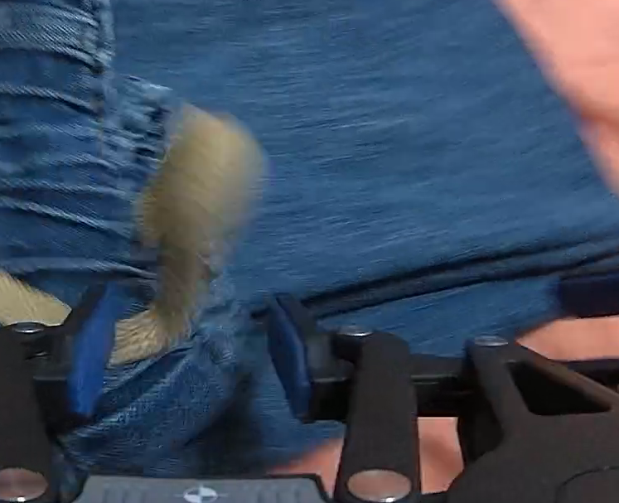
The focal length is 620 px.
Q: For this image, is the camera closer to the spot at pixel (442,403) or not, when compared with the spot at pixel (449,170)? Reply YES or NO.
A: YES
Q: What's the camera's distance to the spot at pixel (35,388)?
A: approx. 82 mm
Q: Which has the lower depth value, the spot at pixel (591,432) or the spot at pixel (466,37)?
A: the spot at pixel (591,432)
Q: closer one? the spot at pixel (199,99) / the spot at pixel (468,49)
A: the spot at pixel (199,99)
Q: Estimate the distance that separates the spot at pixel (591,432) and the spot at pixel (199,99).
A: approx. 228 mm
